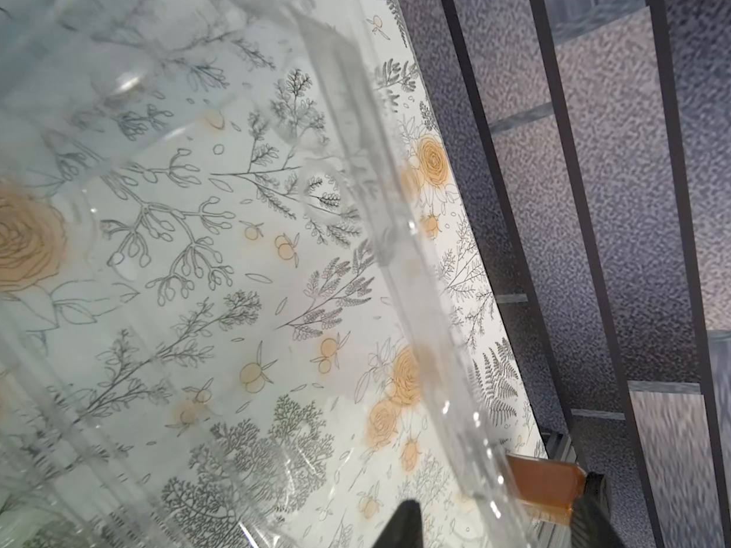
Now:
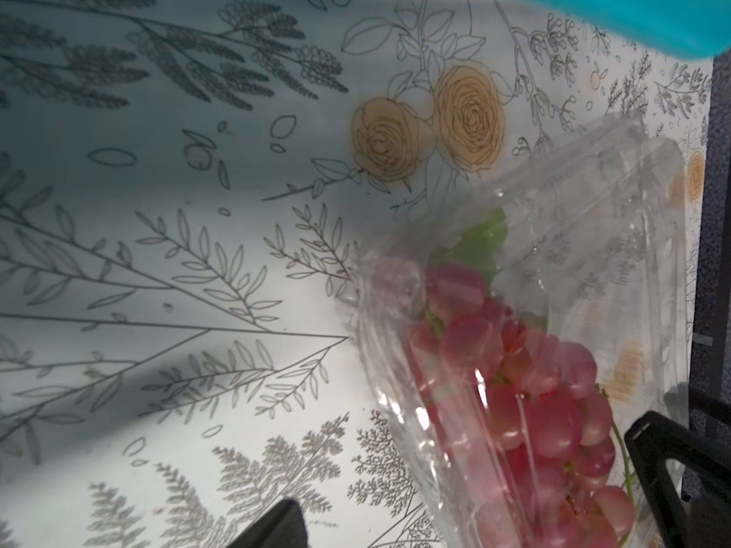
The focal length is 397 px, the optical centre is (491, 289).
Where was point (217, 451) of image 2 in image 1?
out of view
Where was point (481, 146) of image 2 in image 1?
[26, 256]
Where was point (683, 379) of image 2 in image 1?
[501, 345]
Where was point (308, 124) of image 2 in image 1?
out of view
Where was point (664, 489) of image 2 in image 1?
moved
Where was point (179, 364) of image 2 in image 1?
out of view
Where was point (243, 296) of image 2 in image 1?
out of view
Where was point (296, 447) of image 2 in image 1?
out of view
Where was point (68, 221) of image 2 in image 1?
out of view
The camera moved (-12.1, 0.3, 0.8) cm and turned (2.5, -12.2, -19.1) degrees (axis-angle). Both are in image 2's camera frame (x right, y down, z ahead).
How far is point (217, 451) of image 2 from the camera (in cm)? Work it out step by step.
In image 1: out of view, so can't triangulate
Estimated depth: about 11.7 cm
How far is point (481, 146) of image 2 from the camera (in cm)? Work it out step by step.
In image 1: (26, 256)
Lens distortion: small, but non-square pixels can throw off triangulation
Estimated depth: about 17.1 cm
